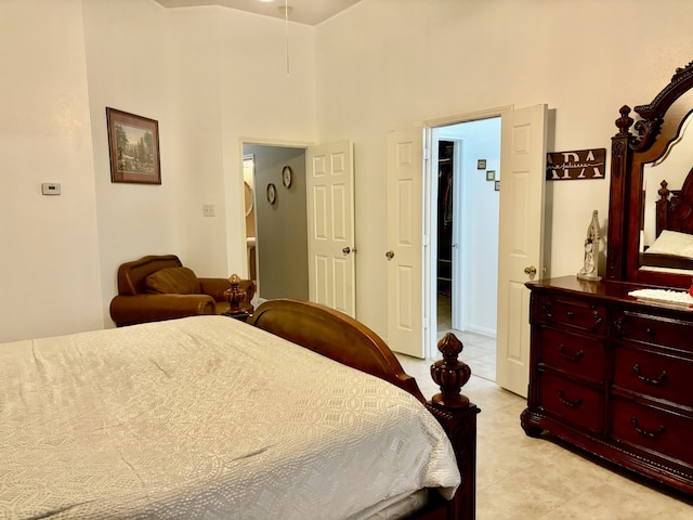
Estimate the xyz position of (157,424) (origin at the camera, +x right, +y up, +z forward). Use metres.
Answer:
(-0.50, -0.44, 1.27)

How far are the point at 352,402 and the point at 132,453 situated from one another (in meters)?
0.56

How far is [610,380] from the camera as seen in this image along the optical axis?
238 centimetres

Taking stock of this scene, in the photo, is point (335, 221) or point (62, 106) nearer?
point (62, 106)

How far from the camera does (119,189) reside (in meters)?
4.07

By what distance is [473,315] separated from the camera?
202 inches

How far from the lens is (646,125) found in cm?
255

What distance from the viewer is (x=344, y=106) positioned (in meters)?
4.80

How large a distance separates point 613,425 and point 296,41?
4454 millimetres

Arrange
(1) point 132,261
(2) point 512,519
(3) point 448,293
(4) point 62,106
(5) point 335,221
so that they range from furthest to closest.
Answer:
1. (3) point 448,293
2. (5) point 335,221
3. (1) point 132,261
4. (4) point 62,106
5. (2) point 512,519

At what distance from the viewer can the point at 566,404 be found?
261cm

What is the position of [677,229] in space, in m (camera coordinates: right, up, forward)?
(1.73, 0.16, 2.50)

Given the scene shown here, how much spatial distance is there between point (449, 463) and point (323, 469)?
1.41 feet

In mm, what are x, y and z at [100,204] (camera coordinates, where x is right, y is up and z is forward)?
(-1990, 450, 3854)

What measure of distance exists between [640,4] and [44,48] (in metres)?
3.87

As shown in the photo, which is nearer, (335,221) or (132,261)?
(132,261)

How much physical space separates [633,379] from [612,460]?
1.43ft

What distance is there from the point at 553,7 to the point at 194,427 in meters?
3.24

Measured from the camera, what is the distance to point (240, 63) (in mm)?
4672

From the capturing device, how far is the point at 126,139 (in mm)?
4125

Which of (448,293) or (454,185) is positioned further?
(448,293)

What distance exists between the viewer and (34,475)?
40.7 inches

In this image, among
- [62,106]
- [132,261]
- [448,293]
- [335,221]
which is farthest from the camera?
[448,293]
